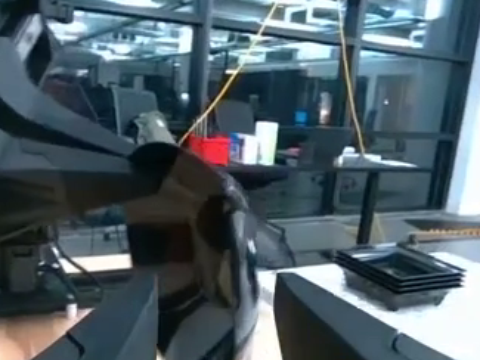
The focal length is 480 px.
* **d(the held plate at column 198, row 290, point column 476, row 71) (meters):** 5.5
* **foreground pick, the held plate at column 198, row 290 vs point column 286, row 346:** point column 286, row 346
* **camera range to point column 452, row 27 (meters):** 5.1
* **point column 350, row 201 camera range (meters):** 4.7
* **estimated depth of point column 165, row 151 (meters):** 0.2
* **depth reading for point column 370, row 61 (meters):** 4.8
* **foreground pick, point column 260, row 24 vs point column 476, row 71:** point column 260, row 24
